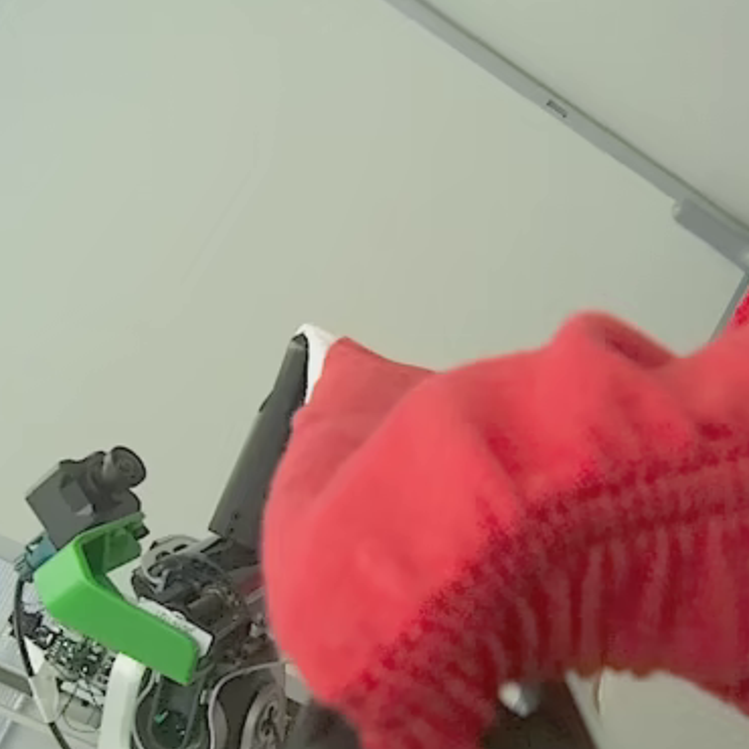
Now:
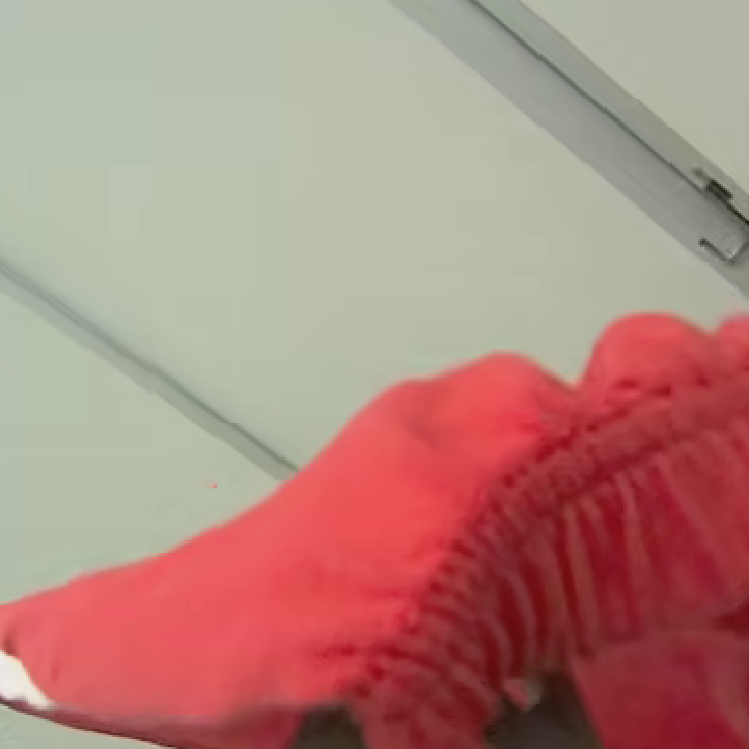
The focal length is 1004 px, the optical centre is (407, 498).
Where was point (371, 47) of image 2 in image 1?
out of view
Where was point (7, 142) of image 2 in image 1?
out of view
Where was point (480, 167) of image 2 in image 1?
out of view
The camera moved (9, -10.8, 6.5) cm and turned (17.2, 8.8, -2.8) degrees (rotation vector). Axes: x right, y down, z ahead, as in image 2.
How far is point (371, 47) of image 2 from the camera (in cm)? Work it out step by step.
Match in image 1: out of view, so can't triangulate
Estimated depth ~ 68.1 cm
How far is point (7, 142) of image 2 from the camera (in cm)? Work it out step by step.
Match in image 1: out of view, so can't triangulate
Estimated depth ~ 95.4 cm
